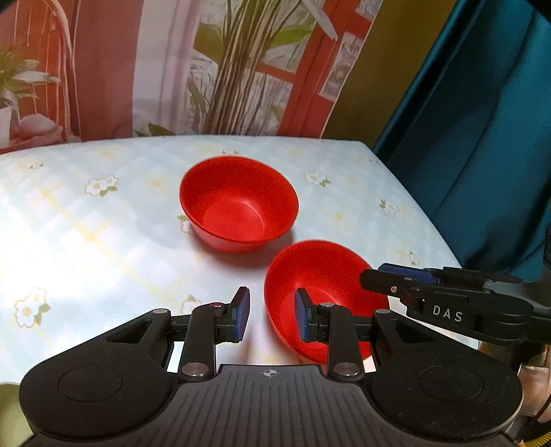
Quick one: depth of the teal curtain at pixel (482, 138)? No need to be exact.
Answer: 31 centimetres
From this vantage point, how far off is the point at (212, 328)? No need to be exact.
Answer: 8 centimetres
Would the point at (228, 337) be farther from the viewpoint than the point at (229, 286)? Return a boolean.
Answer: false
How far from the camera would you say the point at (440, 86) is? No need to be exact.
Answer: 42 centimetres
